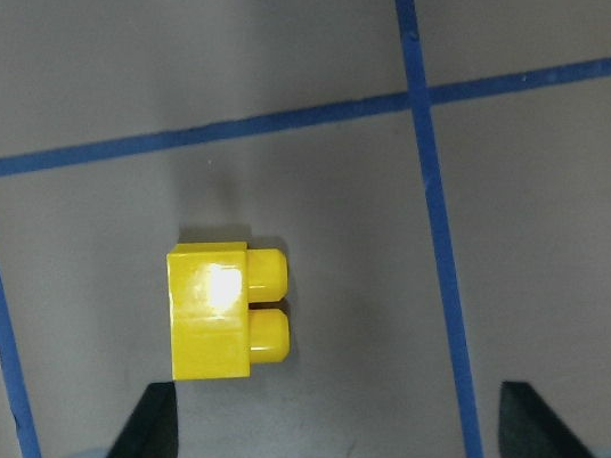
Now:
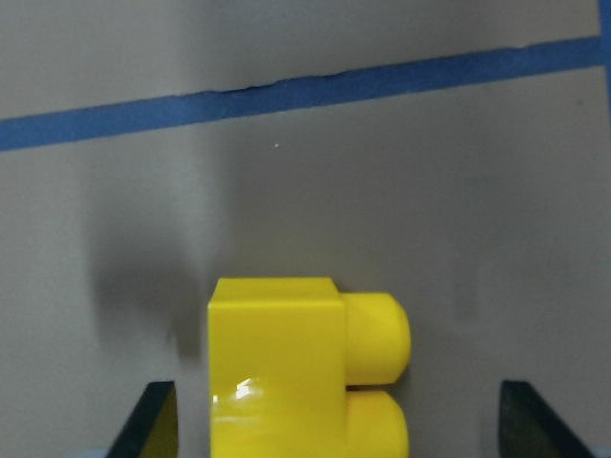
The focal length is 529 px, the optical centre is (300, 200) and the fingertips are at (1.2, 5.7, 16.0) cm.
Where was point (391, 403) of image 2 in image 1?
[279, 313]
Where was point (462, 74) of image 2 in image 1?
[323, 117]
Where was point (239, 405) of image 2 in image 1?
[186, 312]
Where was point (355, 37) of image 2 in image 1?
[255, 95]
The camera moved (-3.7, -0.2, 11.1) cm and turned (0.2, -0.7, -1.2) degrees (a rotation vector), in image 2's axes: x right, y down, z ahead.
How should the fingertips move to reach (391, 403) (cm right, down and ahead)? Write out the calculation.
Match in image 1: (279, 313)
Lens distortion: small
With the camera's turn undone = (279, 313) rotated by (-0.2, 0.7, 1.2) degrees = (283, 314)
Shift in x = 283 - 391 = -108 px
Pixels from centre = 283 - 300 = -17 px
Depth = (focal length * move right - pixels from centre * move ahead) / shift = (529 * (-3.7) - (-17) * 11.1) / (-108) = (-1957.3 - (-188.7)) / (-108) = -1768.6 / (-108) = 16.4 cm
Right of the camera = (x - centre x) * depth / focal length = (391 - 300) * 16.4 / 529 = 2.8 cm
Down from the camera = (y - centre y) * depth / focal length = (403 - 200) * 16.4 / 529 = 6.3 cm
Offset = (right, down, depth) - fingertips = (2.8, 6.3, 16.4) - (1.2, 5.7, 16.0) = (1.6, 0.6, 0.4) cm
Would closing now pinch that exact spot? yes
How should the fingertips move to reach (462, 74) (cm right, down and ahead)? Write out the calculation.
Match in image 1: (323, 117)
Lens distortion: small
With the camera's turn undone = (323, 117) rotated by (-0.2, 0.7, 1.2) degrees = (331, 119)
Shift in x = 331 - 462 = -131 px
Pixels from centre = 331 - 300 = 31 px
Depth = (focal length * move right - pixels from centre * move ahead) / shift = (529 * (-3.7) - 31 * 11.1) / (-131) = (-1957.3 - 344.1) / (-131) = -2301.4 / (-131) = 17.6 cm
Right of the camera = (x - centre x) * depth / focal length = (462 - 300) * 17.6 / 529 = 5.4 cm
Down from the camera = (y - centre y) * depth / focal length = (74 - 200) * 17.6 / 529 = -4.2 cm
Offset = (right, down, depth) - fingertips = (5.4, -4.2, 17.6) - (1.2, 5.7, 16.0) = (4.2, -9.9, 1.6) cm
Would closing now pinch that exact spot? no
